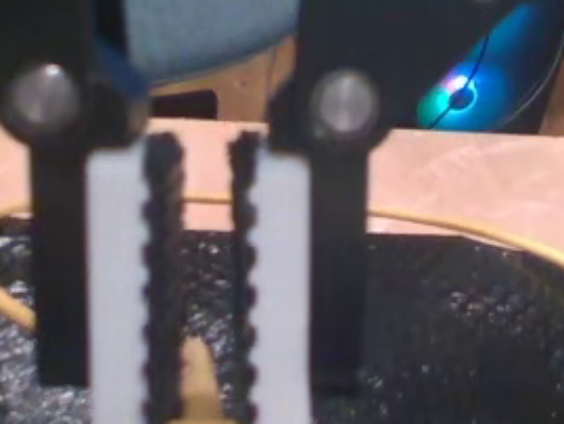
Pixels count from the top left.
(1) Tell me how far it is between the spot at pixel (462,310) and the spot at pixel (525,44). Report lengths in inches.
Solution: 65.6 in
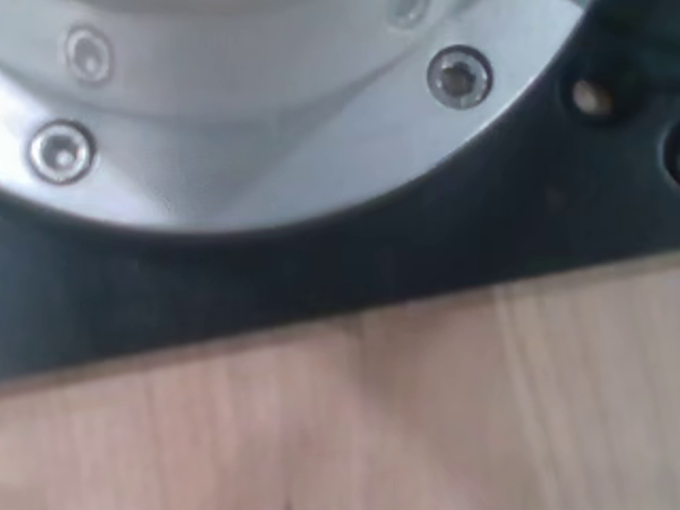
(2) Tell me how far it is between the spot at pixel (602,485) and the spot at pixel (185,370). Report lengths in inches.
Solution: 2.4 in
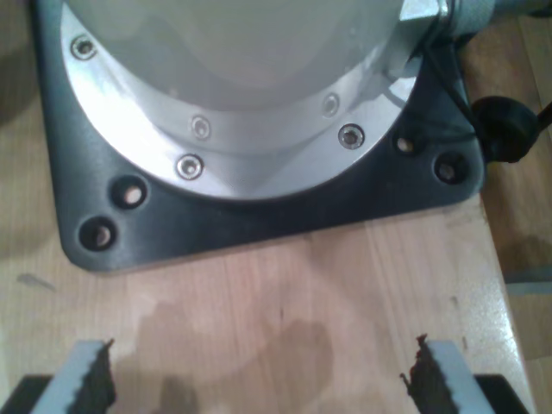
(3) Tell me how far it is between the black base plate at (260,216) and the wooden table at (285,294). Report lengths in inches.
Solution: 1.1 in
